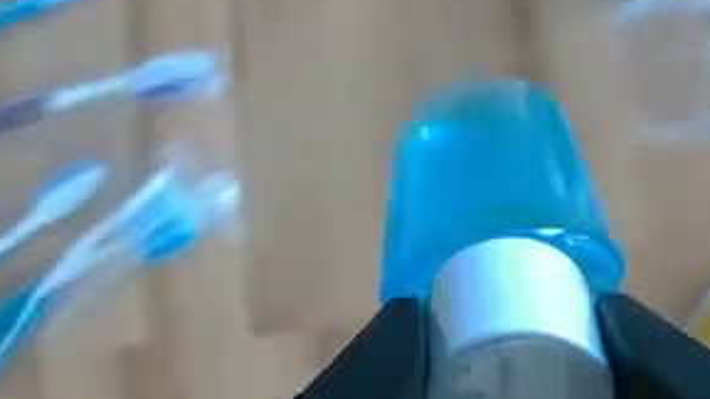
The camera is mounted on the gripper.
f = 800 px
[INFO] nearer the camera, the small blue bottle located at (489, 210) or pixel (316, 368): the small blue bottle located at (489, 210)
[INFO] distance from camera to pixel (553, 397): 87mm
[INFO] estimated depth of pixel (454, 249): 106mm
